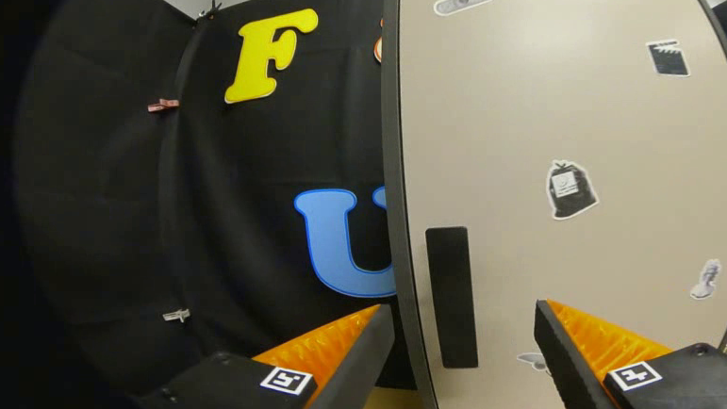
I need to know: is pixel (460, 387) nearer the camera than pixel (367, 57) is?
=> yes
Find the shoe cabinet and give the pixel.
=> (570, 106)
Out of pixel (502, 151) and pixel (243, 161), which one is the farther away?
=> pixel (243, 161)
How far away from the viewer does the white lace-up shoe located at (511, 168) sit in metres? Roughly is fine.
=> I can't spot any white lace-up shoe.
